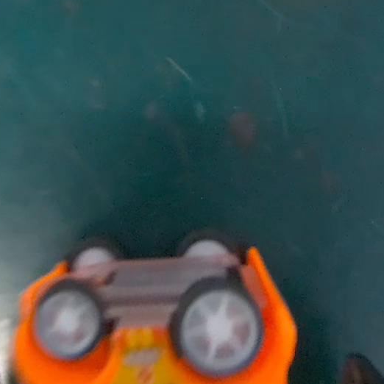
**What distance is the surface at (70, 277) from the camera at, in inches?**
3.2 in

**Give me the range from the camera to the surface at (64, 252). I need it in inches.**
4.1 in

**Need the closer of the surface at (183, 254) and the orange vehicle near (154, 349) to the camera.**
the orange vehicle near (154, 349)

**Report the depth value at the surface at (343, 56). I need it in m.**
0.101 m

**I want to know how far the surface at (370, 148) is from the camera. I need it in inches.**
4.1 in

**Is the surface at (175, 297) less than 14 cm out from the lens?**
yes

